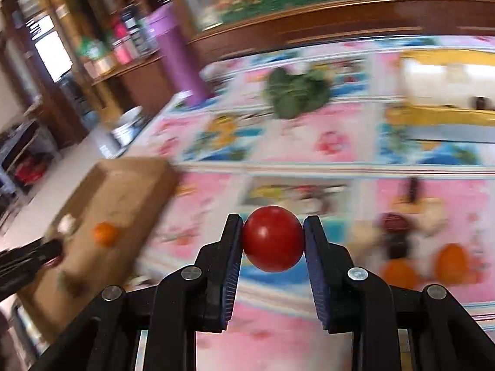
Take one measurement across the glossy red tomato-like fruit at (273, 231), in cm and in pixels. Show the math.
Actual span ≈ 3.0 cm
Edges: (273, 205), (273, 272)
Span in pixels = 272 - 205 = 67 px
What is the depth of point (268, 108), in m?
0.44
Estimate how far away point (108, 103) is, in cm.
196.5
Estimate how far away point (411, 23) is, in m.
0.98
